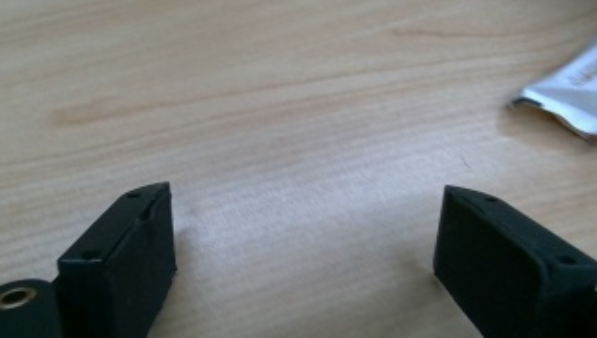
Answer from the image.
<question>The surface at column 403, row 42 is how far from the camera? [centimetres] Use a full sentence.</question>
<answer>The distance between the lens and the surface at column 403, row 42 is 14.5 centimeters.</answer>
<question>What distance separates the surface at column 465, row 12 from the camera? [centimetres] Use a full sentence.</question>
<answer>Measured from the camera, the surface at column 465, row 12 is 15.6 centimeters away.</answer>
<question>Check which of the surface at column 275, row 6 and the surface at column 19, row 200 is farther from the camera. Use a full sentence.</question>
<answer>Of the surface at column 275, row 6 and the surface at column 19, row 200, the more distant from the viewpoint is the surface at column 275, row 6.</answer>
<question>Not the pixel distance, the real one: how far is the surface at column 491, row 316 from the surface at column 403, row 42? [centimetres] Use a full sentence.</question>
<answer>The surface at column 403, row 42 lies at a distance from the surface at column 491, row 316 of about 9.9 centimeters.</answer>
